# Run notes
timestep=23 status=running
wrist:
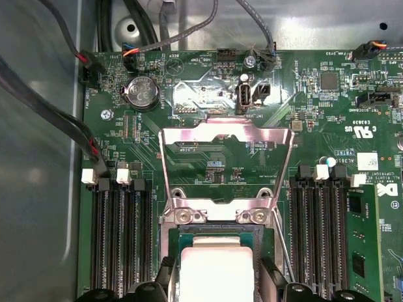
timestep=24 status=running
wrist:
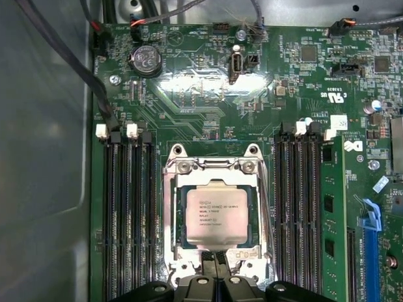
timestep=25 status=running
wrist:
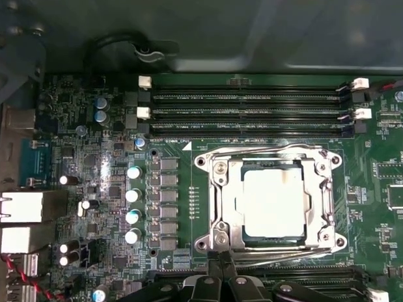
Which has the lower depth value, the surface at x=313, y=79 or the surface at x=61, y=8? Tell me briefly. The surface at x=61, y=8, by the look of it.
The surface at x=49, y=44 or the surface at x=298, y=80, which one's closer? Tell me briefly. It looks like the surface at x=49, y=44 is nearer.
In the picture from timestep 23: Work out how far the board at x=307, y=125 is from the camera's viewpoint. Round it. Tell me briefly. Estimated at 0.17 metres.
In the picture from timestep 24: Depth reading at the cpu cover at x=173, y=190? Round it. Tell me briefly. It's about 0.18 metres away.
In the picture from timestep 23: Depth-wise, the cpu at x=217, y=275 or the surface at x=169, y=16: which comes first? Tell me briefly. Pretty sure it's the cpu at x=217, y=275.
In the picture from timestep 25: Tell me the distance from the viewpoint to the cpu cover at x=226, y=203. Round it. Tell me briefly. That's 0.17 metres.
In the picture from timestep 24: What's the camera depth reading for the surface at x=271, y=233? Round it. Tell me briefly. Roughly 0.19 metres from the viewpoint.
